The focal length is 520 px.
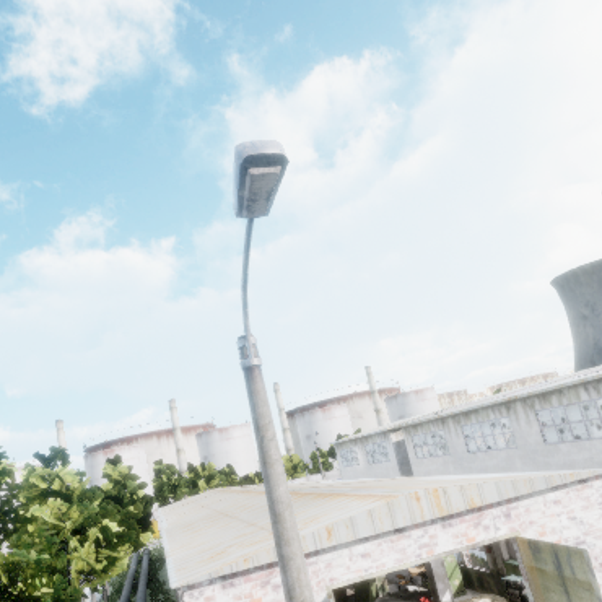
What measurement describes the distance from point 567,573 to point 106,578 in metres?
18.0

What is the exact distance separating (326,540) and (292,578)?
23.0 feet

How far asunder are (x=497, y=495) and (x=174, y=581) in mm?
8801

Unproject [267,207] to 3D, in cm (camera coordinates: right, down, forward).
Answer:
(-38, -95, 567)

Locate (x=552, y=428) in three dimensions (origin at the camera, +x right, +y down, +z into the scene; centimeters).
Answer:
(2462, 1293, 5158)

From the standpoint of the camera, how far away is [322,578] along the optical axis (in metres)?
12.3

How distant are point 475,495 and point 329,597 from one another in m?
4.82

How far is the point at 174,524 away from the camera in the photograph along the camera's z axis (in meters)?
27.2

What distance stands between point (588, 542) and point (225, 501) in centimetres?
2206

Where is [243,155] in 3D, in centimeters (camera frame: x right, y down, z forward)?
(-56, -133, 507)

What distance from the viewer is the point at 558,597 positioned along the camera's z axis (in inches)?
494

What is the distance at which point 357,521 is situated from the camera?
41.8 ft

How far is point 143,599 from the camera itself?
91.9 feet

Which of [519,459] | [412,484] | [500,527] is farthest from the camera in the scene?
[519,459]

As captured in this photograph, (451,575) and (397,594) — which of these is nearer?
(451,575)

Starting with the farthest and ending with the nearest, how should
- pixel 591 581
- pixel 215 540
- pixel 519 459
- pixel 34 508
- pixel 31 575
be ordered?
pixel 519 459 > pixel 34 508 > pixel 215 540 > pixel 591 581 > pixel 31 575

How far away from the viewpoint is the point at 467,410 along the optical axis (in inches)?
1490

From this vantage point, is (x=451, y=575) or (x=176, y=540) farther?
(x=451, y=575)

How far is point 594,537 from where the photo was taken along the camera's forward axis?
1463 centimetres

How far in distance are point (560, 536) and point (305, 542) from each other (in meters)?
7.53

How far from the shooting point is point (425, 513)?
43.6ft

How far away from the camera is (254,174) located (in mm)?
5148

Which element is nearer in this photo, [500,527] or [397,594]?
[500,527]
